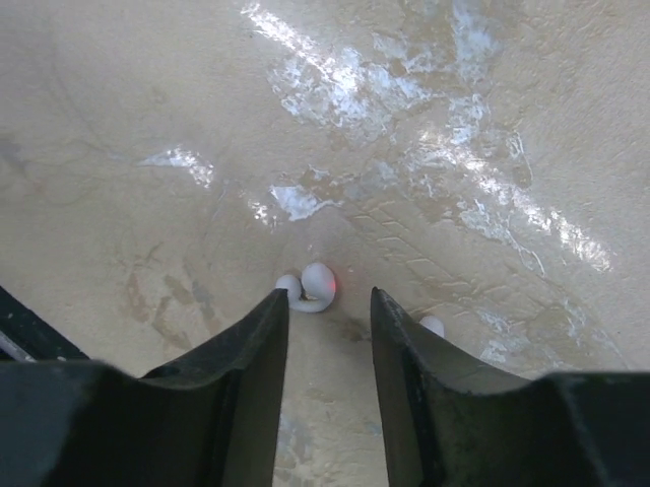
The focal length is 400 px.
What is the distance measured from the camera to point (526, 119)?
0.164 m

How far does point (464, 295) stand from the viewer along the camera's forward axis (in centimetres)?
17.8

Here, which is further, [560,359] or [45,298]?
[45,298]

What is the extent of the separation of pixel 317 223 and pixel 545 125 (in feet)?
0.346

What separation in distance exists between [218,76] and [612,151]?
0.174 m

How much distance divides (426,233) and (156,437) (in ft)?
0.487

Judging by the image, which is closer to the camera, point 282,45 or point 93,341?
point 282,45

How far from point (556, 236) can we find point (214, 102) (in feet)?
0.540

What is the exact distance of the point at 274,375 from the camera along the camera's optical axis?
0.109 m

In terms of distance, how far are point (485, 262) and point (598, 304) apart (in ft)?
0.164

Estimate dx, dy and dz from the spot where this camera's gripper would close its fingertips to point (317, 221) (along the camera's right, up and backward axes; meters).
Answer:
(-0.006, 0.031, -0.037)

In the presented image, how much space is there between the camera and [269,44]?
0.588 ft

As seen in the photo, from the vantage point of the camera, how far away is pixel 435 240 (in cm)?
17.8

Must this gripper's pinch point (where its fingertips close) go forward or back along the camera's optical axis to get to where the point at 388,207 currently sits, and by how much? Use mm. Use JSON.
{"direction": "forward", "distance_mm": 30}

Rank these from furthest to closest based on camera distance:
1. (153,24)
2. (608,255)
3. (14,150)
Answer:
(14,150)
(153,24)
(608,255)

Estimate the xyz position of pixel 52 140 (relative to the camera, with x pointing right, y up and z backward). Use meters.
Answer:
(-0.147, 0.057, -0.207)

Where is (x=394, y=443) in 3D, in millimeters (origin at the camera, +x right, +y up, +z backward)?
(14, -45, -92)

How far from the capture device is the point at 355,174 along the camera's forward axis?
180 mm

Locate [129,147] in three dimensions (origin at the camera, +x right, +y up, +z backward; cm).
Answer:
(-10.2, 5.1, -19.9)

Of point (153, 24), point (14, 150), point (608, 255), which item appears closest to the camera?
point (608, 255)

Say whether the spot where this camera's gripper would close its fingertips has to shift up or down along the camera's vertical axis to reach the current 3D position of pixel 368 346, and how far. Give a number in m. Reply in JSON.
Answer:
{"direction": "down", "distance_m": 0.028}

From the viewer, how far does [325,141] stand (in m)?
0.181

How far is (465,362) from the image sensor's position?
0.079 metres

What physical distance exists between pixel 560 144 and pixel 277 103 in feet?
0.402

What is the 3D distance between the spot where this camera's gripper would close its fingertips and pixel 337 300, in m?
0.041

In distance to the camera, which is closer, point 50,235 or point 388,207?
point 388,207

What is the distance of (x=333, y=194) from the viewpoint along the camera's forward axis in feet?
0.601
